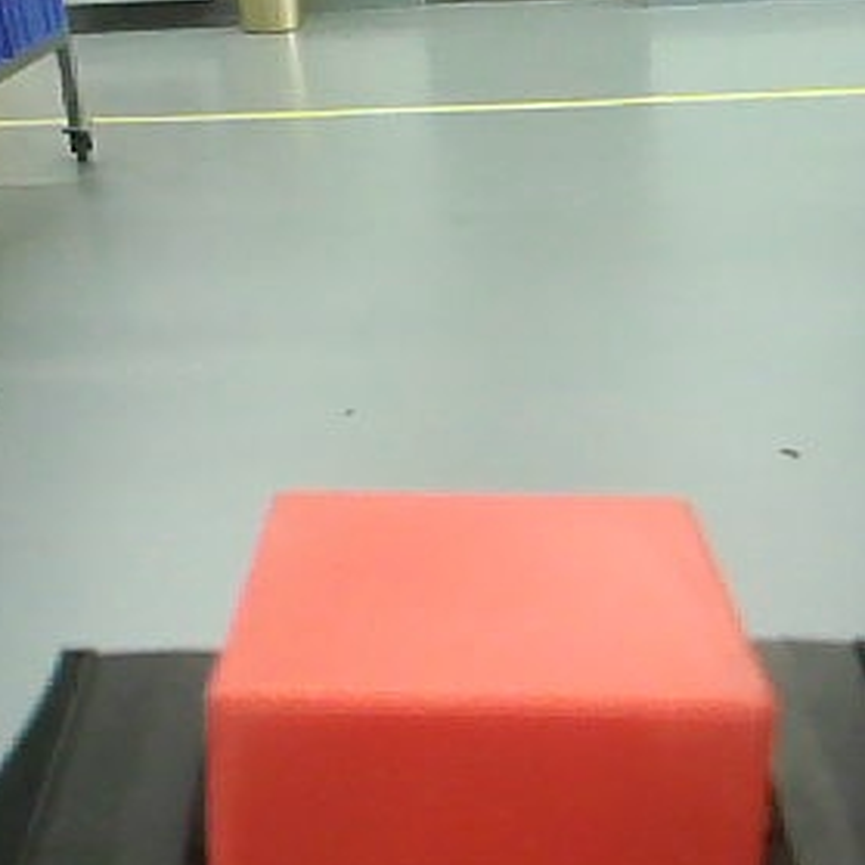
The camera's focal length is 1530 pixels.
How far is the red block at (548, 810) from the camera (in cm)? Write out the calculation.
Actual size ≈ 3.3 cm
Edges: (209, 810), (767, 810)
Size in pixels = 767 - 209 = 558 px
Distance = focal length × actual size / size in pixels = 1530 × 3.3 / 558 = 9.0 cm
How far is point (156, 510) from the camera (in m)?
2.282
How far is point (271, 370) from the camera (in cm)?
271.7
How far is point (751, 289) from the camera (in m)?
2.878
